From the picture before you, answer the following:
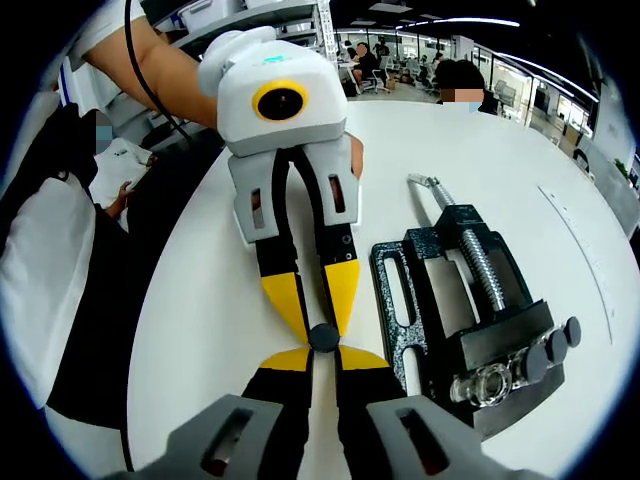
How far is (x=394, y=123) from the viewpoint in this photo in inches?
13.80

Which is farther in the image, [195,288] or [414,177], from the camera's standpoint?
[414,177]

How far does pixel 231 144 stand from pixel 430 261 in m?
0.148

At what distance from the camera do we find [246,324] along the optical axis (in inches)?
5.64

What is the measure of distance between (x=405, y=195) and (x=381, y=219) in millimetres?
47

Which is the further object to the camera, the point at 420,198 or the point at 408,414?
the point at 420,198

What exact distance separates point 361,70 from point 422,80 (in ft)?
4.822

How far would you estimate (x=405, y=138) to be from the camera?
30.0 centimetres

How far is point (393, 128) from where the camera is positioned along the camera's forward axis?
33.2 cm

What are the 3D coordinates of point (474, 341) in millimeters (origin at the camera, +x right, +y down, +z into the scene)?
(74, 46, 76)

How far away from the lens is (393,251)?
0.524 feet

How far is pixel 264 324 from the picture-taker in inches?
5.59

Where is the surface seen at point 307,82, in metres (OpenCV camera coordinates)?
(-0.008, -0.079, 0.079)

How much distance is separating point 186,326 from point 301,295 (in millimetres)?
111

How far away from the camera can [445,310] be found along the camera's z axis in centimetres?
10.7

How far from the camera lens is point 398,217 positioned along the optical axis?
19.0 cm

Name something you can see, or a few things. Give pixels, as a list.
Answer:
- empty vial (483, 385)

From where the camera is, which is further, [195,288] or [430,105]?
[430,105]
